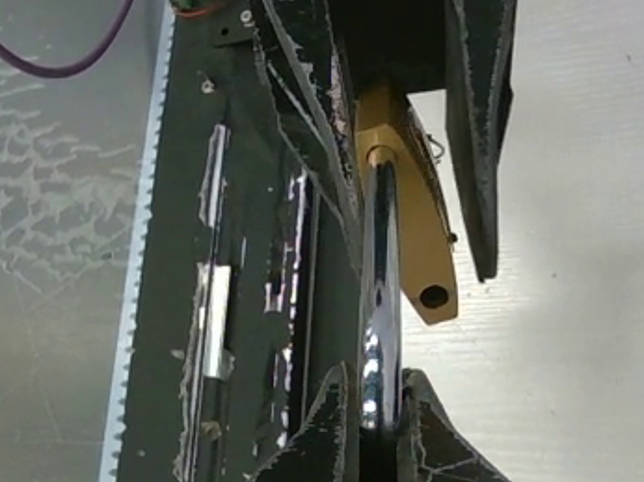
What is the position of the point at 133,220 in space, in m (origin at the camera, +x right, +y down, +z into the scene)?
(-0.125, -0.013, 0.504)

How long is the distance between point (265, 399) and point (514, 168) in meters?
0.192

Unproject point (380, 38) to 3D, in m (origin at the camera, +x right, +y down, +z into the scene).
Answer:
(0.018, -0.059, 0.218)

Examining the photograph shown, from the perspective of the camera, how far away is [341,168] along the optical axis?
0.190m

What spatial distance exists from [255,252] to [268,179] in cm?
4.8

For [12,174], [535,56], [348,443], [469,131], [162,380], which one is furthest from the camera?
[12,174]

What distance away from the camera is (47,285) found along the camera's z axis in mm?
518

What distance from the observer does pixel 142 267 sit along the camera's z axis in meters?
0.486

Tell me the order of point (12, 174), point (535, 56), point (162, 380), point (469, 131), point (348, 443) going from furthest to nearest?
point (12, 174)
point (162, 380)
point (535, 56)
point (469, 131)
point (348, 443)

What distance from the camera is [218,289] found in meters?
0.454

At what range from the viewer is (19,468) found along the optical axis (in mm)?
477

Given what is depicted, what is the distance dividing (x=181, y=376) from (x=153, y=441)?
4.2 cm

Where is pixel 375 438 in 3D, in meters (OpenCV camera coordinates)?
(0.008, 0.028, 0.103)

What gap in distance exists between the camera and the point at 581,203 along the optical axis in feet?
1.225

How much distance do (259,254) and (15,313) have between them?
19.3 centimetres

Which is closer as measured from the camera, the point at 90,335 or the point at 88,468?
the point at 88,468

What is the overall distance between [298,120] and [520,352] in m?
0.193

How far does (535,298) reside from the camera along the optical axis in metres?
0.368

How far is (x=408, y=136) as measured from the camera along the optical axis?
178 millimetres

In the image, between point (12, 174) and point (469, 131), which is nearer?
point (469, 131)

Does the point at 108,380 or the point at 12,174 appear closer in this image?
the point at 108,380

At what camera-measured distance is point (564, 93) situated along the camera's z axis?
398 mm

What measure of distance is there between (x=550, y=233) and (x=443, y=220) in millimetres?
209
